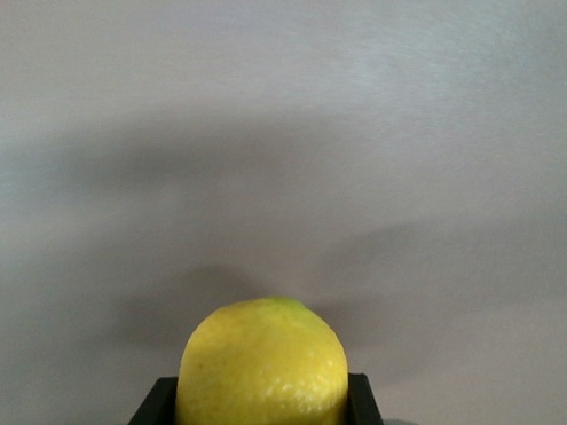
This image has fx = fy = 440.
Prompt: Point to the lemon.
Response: (259, 396)

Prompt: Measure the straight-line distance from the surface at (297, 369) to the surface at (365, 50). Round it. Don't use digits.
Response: Fourteen centimetres.

